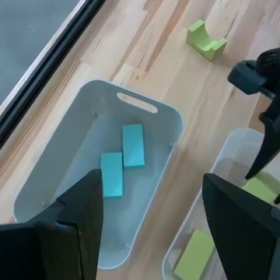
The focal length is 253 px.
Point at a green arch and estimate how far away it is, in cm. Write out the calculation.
Pixel: (206, 37)
Edge pixels: (189, 26), (221, 53)
Size in the image = sqrt((221 - 189)^2 + (53 - 26)^2) = 42 px
Real size: about 6.7 cm
Depth = focal length * real size / size in the image = 253 * 6.7 / 42 = 40.4 cm
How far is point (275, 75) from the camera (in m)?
0.198
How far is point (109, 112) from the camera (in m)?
0.380
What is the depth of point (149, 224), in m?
0.340
